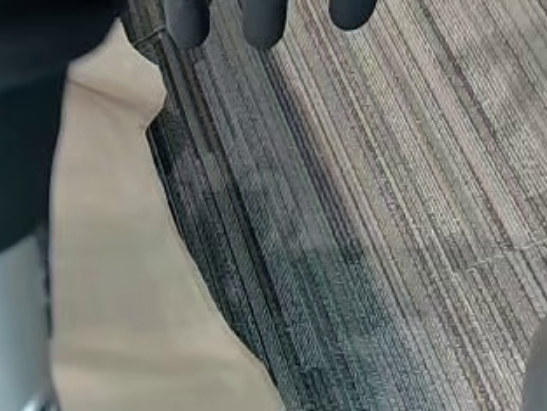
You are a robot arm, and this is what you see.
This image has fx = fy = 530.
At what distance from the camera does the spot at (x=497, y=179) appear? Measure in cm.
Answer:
59cm
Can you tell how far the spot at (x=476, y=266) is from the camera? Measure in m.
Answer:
0.59m
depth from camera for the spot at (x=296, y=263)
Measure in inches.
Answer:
26in
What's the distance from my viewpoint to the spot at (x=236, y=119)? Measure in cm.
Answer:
72cm
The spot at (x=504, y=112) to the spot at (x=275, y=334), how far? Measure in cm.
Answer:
37cm
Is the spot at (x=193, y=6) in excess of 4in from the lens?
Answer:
Yes
